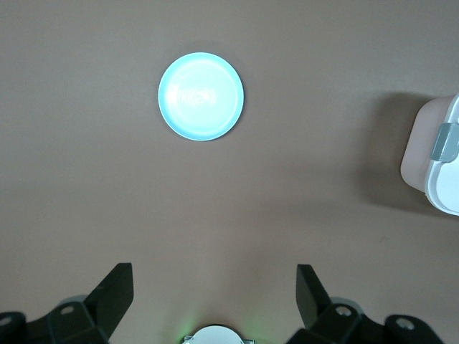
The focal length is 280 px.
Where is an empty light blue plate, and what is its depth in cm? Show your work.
Location: (201, 97)
Edges: (200, 52), (200, 140)
Apparent size = 140 - 52 = 88 px
Actual size: about 18.5 cm
Depth = focal length * actual size / apparent size = 280 * 18.5 / 88 = 58.9 cm
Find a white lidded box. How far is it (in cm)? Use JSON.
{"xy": [438, 165], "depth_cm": 47.6}
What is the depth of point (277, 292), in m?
0.70
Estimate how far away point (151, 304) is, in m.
0.72
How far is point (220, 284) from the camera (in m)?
0.70
